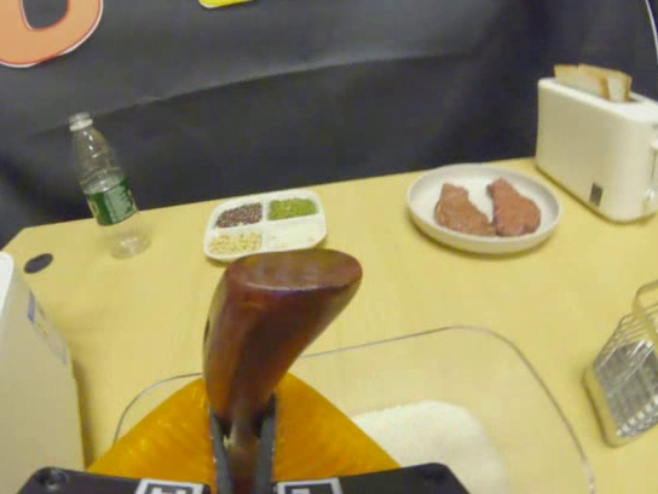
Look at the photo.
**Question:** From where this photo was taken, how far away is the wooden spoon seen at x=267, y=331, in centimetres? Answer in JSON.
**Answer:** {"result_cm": 8.1}

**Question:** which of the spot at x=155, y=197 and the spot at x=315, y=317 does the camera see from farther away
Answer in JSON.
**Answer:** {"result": "spot at x=155, y=197"}

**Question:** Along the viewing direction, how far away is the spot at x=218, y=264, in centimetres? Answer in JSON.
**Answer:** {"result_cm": 45.8}

